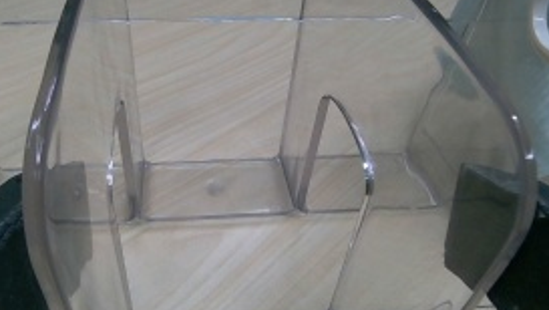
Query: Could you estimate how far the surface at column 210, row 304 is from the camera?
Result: About 0.184 meters from the camera.
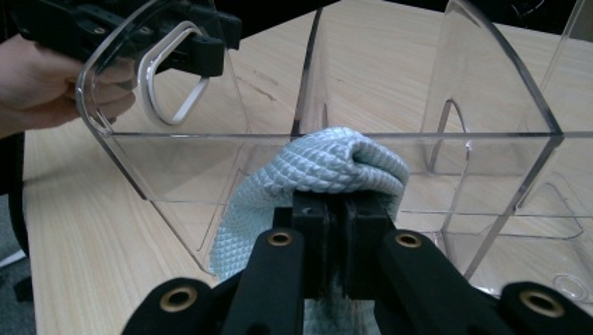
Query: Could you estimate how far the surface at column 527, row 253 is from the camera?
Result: About 0.190 meters from the camera.
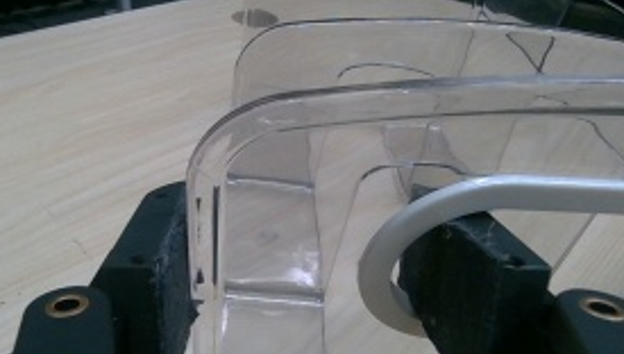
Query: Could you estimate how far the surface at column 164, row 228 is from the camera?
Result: About 0.081 meters from the camera.
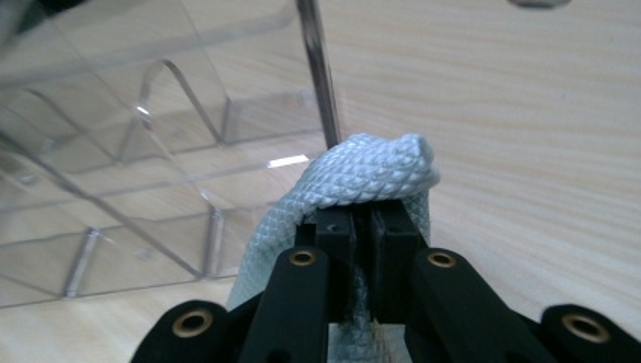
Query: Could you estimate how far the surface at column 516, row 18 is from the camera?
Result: About 0.266 meters from the camera.
